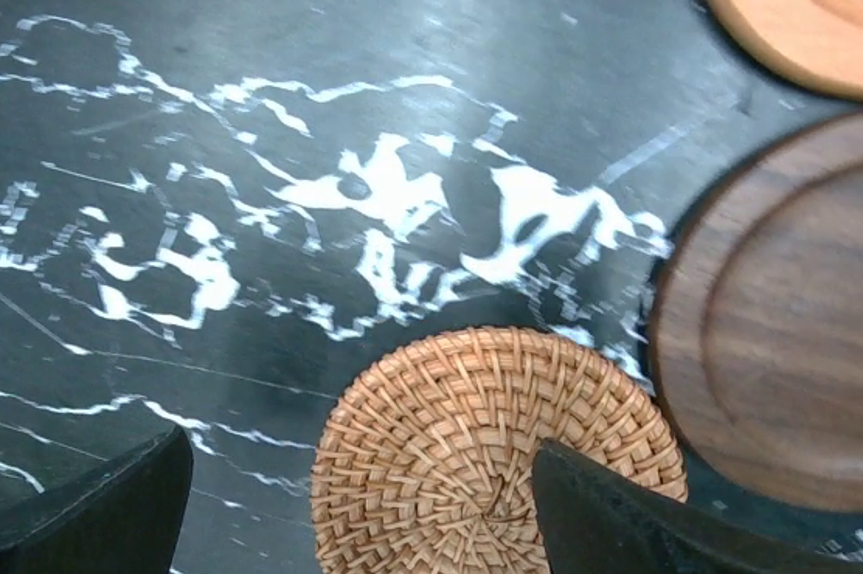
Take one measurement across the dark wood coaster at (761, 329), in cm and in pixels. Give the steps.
Physical size ≈ 7.7 cm
Edges: (762, 154), (762, 492)
Apparent size = 492 - 154 = 338 px
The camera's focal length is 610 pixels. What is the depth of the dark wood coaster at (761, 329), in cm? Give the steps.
Depth = focal length * physical size / apparent size = 610 * 7.7 / 338 = 13.9 cm
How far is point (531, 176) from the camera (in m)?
0.139
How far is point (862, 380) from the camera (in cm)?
13.5
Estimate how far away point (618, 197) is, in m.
0.137
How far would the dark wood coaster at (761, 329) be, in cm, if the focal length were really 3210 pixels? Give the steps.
Depth = focal length * physical size / apparent size = 3210 * 7.7 / 338 = 73.1 cm
